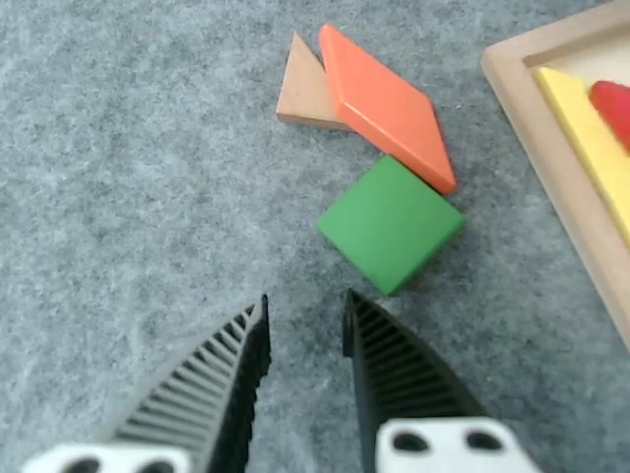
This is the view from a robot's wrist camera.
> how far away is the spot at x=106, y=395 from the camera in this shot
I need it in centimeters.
about 15.1 centimeters
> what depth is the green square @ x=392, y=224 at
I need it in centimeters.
about 13.9 centimeters
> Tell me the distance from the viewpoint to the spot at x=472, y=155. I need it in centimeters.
about 15.3 centimeters
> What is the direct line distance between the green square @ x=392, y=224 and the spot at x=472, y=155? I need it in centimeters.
about 4.1 centimeters
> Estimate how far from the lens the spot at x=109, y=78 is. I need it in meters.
about 0.180 meters
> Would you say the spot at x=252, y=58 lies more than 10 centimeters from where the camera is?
yes
